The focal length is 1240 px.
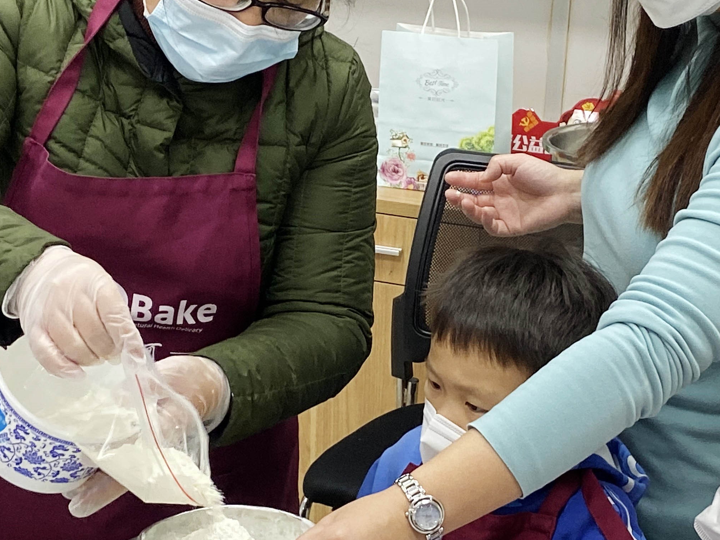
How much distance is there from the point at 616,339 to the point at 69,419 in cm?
47

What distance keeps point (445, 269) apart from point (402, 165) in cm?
58

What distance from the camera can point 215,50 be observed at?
133 cm

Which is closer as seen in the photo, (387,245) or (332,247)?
(332,247)

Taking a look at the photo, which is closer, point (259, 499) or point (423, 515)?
point (423, 515)

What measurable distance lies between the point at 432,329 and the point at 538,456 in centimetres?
39

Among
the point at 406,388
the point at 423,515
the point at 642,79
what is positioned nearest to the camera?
the point at 423,515

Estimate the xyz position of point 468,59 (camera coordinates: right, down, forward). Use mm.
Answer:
(224, -434, 2548)

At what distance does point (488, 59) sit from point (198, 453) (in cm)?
156

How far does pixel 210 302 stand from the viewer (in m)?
1.44

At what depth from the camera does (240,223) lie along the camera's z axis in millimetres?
1423

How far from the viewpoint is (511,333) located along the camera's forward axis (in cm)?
129

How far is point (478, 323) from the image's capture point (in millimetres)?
1308

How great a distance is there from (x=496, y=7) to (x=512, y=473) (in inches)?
74.9

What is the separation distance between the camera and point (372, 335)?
6.15 ft

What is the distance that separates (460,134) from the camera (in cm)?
258

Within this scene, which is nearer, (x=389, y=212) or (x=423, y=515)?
(x=423, y=515)

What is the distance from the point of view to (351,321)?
1.49 m

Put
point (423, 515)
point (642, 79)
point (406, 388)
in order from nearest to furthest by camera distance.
point (423, 515) → point (642, 79) → point (406, 388)

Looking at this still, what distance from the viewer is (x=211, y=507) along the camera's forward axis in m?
1.08

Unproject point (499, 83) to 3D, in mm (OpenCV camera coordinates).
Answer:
(290, -388, 2572)

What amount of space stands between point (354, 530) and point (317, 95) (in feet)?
1.99

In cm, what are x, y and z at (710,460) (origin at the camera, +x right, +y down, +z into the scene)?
(35, 19, 124)
